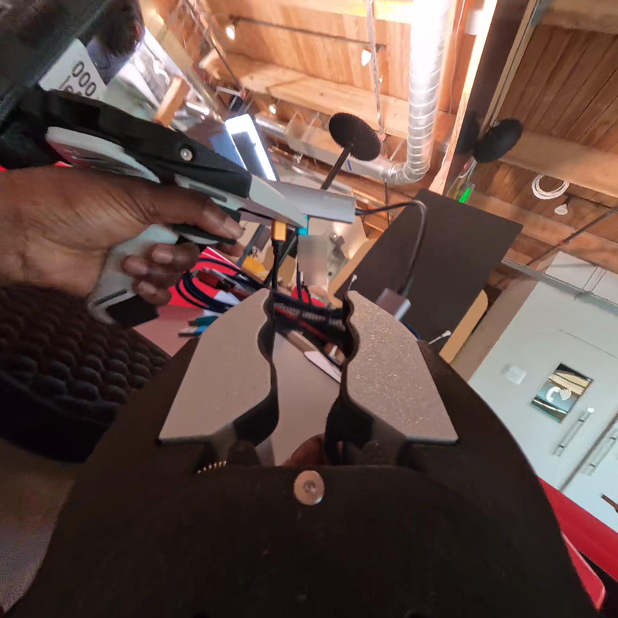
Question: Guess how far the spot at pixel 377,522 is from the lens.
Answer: From the lens, the spot at pixel 377,522 is about 0.05 meters away.

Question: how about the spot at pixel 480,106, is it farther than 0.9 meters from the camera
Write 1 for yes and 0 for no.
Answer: 1

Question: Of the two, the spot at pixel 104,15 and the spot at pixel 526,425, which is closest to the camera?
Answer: Of the spot at pixel 526,425 and the spot at pixel 104,15, the one nearer the lens is the spot at pixel 104,15.

